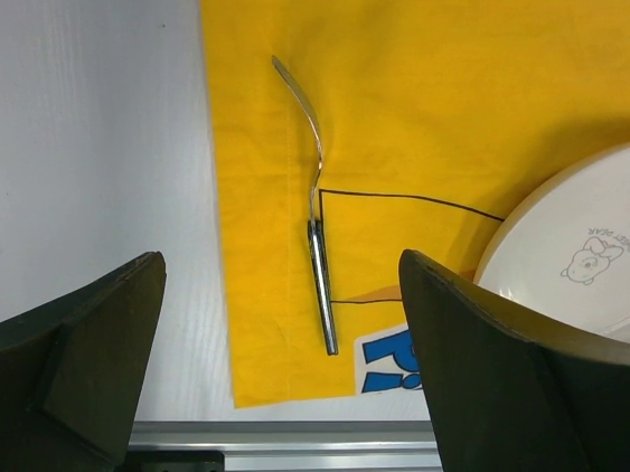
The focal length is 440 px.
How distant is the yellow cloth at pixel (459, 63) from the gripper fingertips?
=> 6 inches
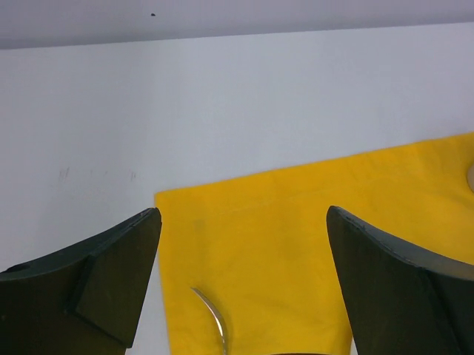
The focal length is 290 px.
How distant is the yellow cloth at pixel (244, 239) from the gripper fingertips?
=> 8 inches
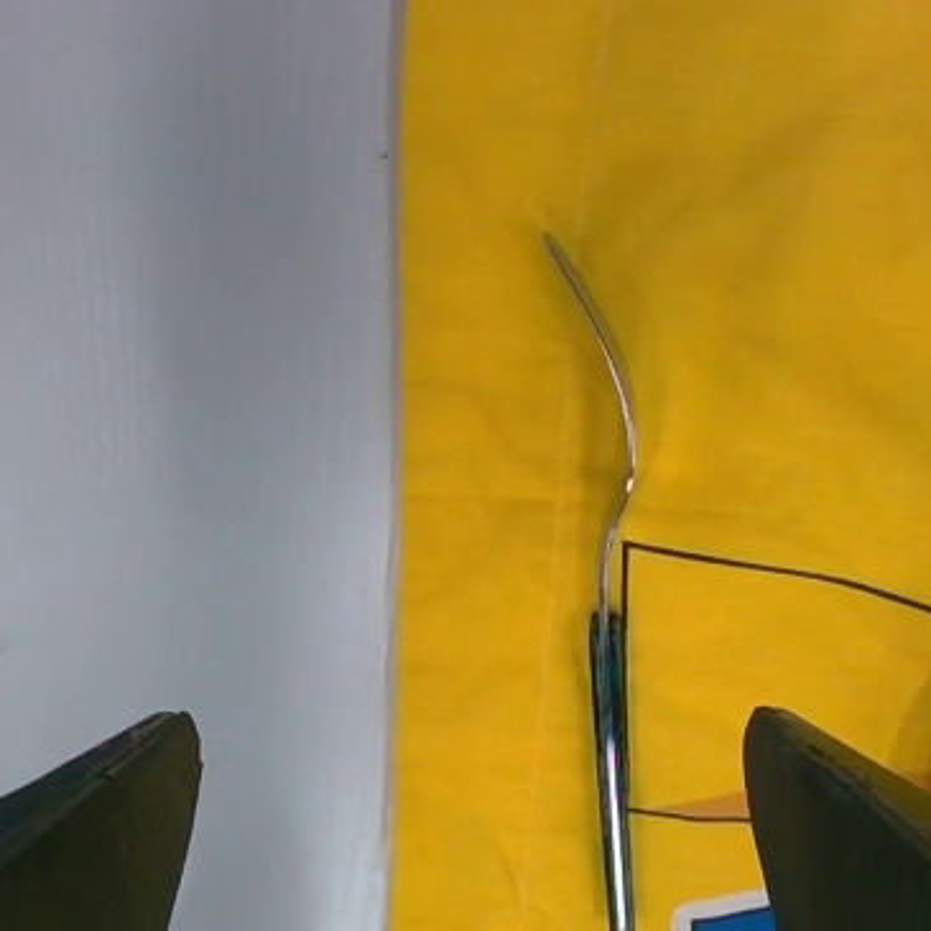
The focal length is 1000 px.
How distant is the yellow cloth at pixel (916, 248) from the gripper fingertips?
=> 7 inches
